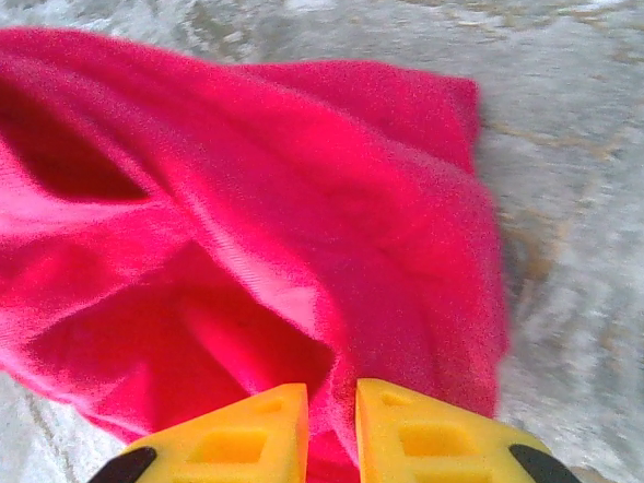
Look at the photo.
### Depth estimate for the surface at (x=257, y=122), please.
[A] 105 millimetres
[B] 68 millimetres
A

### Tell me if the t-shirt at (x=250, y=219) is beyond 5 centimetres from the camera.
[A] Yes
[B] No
A

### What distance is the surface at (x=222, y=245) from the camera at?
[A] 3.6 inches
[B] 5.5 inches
A

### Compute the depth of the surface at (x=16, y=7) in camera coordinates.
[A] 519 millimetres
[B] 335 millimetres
A

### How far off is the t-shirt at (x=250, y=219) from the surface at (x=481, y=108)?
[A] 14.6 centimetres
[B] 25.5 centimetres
A

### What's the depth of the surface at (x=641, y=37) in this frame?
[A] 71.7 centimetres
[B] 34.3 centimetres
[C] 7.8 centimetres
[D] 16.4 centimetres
D

